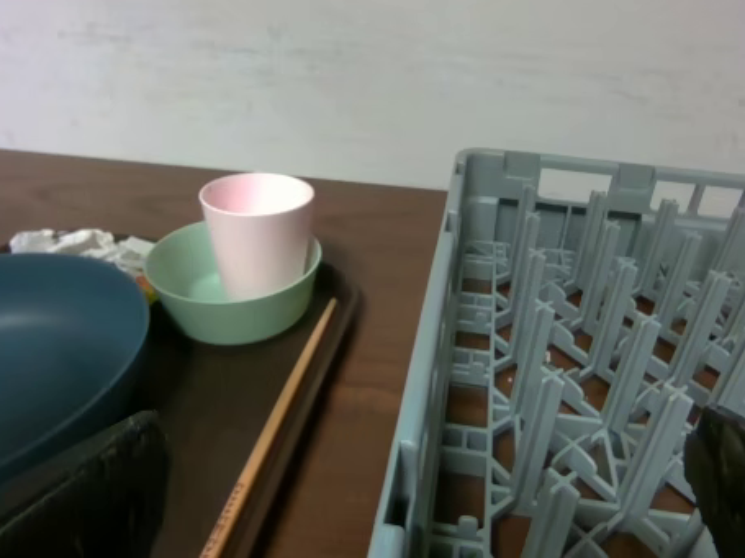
For the fingertips to be even with the cup at (256,229), the arm must advance 24.2 cm.
The TCP must translate sideways to align with the cup at (256,229), by 10.5 cm to the left.
To line the gripper up with the mint bowl at (234,303), it needs to move 11.6 cm to the left.
Counting only the direction the gripper points, the mint bowl at (234,303) is ahead of the jaw tips by 21.6 cm.
